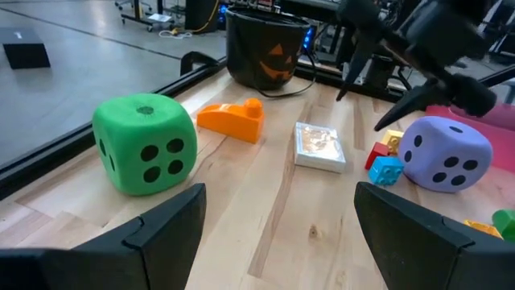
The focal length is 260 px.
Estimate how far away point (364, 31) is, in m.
0.270
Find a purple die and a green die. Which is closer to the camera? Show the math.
Purple die: at (446, 152), depth ≈ 32.0 cm
Green die: at (143, 128), depth ≈ 22.6 cm
Depths: 22.6 < 32.0
Closer to the camera: green die
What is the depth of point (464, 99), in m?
0.262
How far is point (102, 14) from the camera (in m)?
4.010
